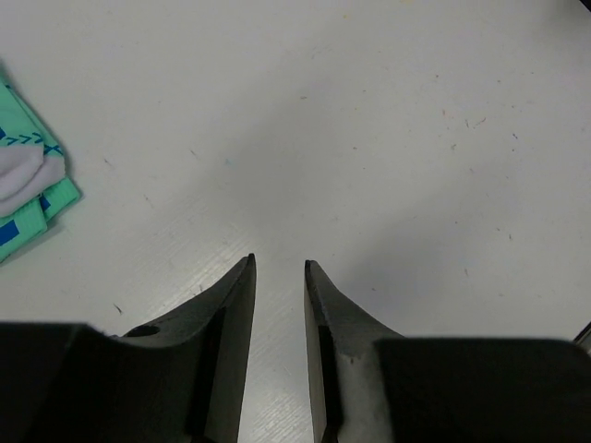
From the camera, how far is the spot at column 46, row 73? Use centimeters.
37.3 cm
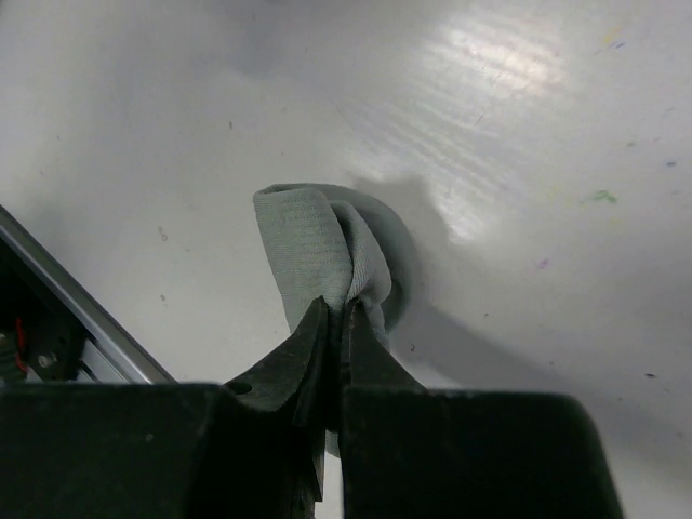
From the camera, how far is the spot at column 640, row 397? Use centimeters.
14.7 cm
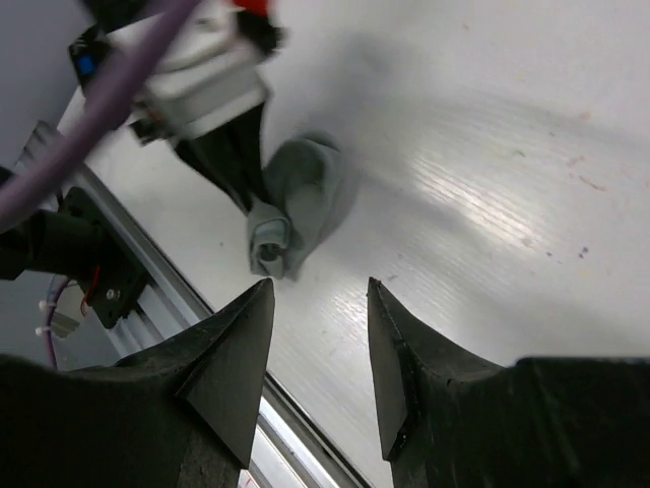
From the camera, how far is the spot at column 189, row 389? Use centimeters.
6.7 cm
